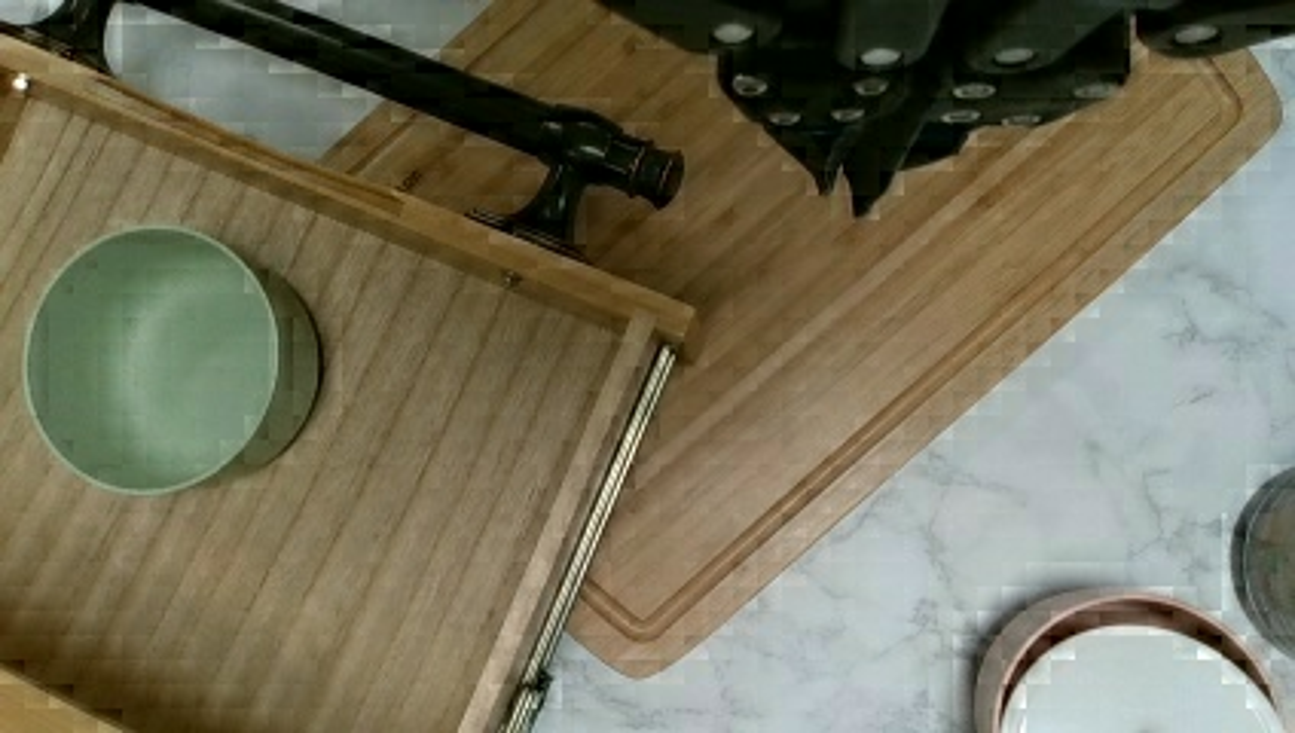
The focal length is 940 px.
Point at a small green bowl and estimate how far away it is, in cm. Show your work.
Position in the image: (151, 358)
Edges: (151, 230), (151, 493)
Span in pixels = 493 - 230 = 263 px
Physical span ~ 10.9 cm
Distance from the camera = focal length * physical span / span in pixels = 940 * 10.9 / 263 = 39.0 cm
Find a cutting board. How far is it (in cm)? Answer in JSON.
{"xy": [945, 352], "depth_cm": 43.2}
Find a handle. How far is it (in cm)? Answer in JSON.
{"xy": [597, 151], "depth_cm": 37.6}
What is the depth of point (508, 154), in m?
0.456
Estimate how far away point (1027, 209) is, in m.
0.436
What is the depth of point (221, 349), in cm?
43.3
